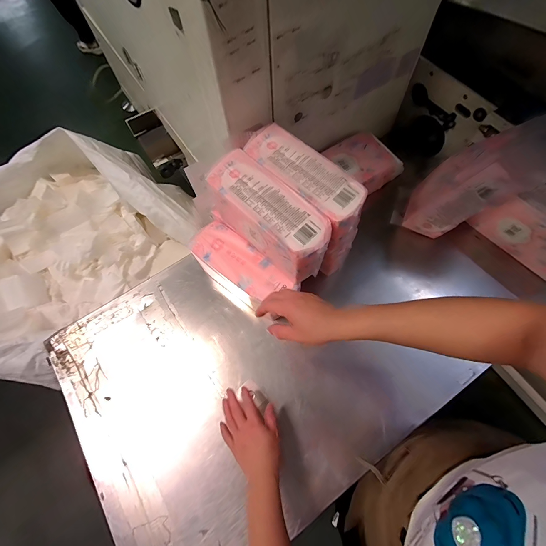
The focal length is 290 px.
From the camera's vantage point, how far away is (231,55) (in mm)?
433

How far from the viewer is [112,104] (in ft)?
6.386

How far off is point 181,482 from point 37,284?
996mm

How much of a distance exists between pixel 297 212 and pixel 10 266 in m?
1.332

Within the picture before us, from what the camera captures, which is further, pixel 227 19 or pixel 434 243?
pixel 434 243

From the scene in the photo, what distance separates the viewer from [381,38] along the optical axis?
0.578m

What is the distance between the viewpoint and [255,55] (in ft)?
1.499

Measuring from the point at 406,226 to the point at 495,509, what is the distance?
62.0 cm

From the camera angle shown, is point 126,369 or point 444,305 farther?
point 126,369

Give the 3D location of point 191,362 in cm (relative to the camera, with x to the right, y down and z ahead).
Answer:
(-18.2, 19.8, 65.0)

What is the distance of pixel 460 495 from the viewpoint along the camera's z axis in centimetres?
25.2

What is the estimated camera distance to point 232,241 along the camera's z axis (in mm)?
605

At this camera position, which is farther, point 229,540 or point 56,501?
point 56,501

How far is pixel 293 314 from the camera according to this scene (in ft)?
1.309

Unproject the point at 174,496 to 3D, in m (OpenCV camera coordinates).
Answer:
(-0.183, 0.414, 0.543)

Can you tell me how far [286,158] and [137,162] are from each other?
3.801ft

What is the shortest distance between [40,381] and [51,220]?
0.629 meters

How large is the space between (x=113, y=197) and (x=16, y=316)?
0.589 meters

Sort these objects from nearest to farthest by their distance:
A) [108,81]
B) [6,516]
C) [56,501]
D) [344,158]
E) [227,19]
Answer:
[227,19]
[344,158]
[6,516]
[56,501]
[108,81]

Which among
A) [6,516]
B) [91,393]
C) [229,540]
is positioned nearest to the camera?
[229,540]

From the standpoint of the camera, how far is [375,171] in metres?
0.715

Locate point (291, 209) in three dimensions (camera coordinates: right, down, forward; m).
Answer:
(0.031, -0.105, 0.482)

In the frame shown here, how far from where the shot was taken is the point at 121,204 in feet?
4.055
